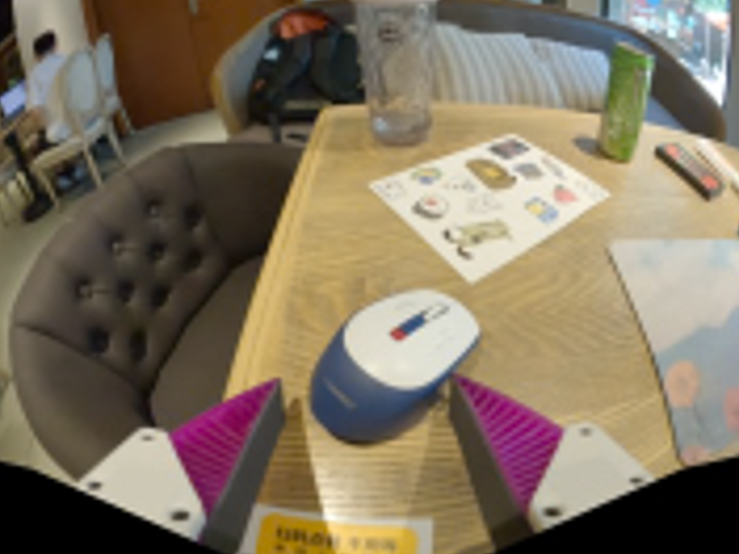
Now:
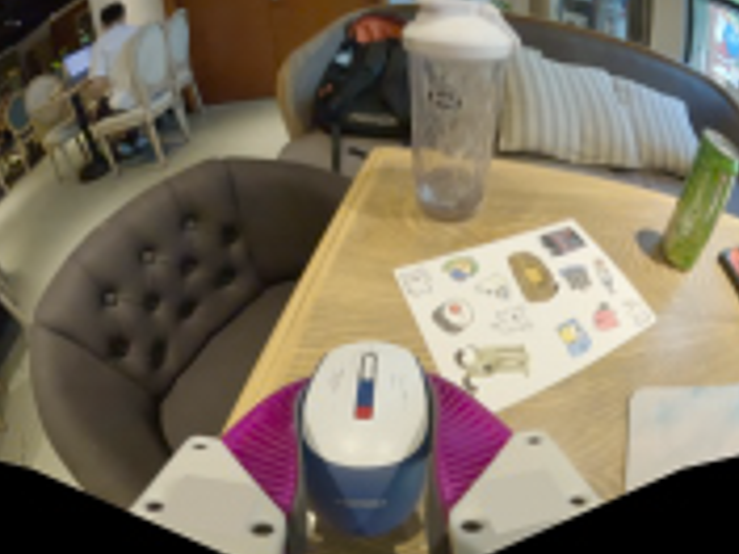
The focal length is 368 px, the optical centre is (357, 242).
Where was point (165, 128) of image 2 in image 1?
[100, 156]
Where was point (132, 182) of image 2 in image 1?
[75, 214]
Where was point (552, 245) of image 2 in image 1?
[500, 152]
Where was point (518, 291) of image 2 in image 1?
[481, 184]
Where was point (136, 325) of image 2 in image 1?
[113, 316]
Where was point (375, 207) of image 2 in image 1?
[337, 146]
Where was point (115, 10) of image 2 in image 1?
[47, 39]
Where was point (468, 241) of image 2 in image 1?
[427, 157]
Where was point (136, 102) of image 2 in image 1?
[71, 132]
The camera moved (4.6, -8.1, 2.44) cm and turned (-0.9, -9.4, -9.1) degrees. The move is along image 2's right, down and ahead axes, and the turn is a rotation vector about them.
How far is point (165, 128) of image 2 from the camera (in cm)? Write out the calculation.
Same point in image 1: (100, 156)
Lens distortion: too large to triangulate
Depth by eye ~ 277.7 cm
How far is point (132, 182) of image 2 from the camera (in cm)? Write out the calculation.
Same point in image 1: (75, 214)
Lens distortion: too large to triangulate
Depth by eye ~ 211.4 cm
